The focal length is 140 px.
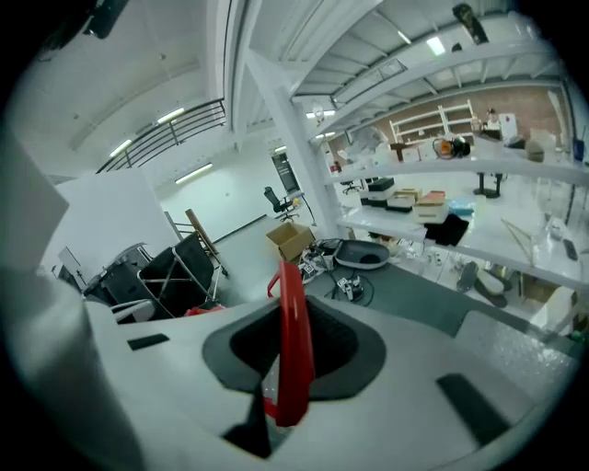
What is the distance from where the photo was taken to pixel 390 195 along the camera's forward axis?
1.12 metres

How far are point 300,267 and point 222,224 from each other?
13.406ft

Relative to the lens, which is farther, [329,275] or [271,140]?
[271,140]

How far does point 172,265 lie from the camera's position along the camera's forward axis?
933 mm

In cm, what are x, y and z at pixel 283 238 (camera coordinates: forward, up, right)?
(201.2, -12.5, -19.3)

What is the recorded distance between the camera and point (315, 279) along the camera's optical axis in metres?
1.19

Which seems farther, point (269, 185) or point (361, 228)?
point (269, 185)

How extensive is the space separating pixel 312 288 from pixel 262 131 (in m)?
4.03

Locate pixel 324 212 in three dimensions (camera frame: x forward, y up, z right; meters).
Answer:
(1.373, 0.183, 0.275)

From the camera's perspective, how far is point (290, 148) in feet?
4.05

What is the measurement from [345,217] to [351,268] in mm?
519

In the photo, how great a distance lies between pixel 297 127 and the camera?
108.1cm

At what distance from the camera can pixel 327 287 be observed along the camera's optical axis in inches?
41.62

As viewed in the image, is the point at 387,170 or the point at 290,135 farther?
the point at 290,135

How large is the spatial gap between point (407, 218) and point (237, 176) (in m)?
4.79

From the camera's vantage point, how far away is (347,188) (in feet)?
15.59

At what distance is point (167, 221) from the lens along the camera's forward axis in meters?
1.62

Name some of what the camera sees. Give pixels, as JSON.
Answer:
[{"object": "red carrying handle", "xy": [292, 323]}]
